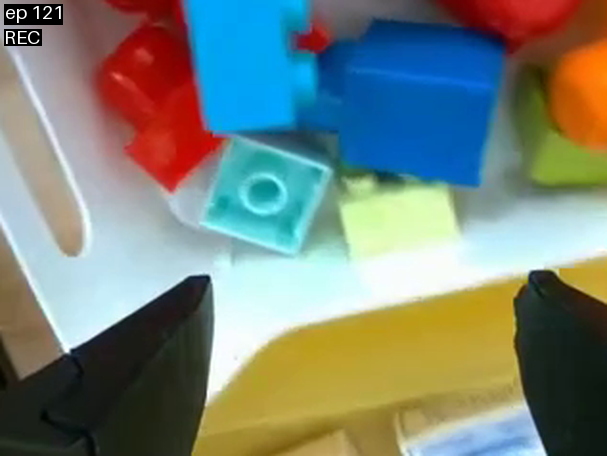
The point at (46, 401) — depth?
6.5 centimeters.

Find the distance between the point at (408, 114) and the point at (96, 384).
11.0 centimeters.

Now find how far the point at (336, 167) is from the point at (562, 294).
9.9 centimeters.

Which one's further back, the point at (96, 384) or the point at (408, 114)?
The point at (408, 114).

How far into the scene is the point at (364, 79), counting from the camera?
15.5 centimeters.

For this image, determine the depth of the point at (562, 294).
9.4 centimeters.

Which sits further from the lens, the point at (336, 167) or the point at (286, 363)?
The point at (286, 363).

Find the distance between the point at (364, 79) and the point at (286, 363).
12.1 centimeters.

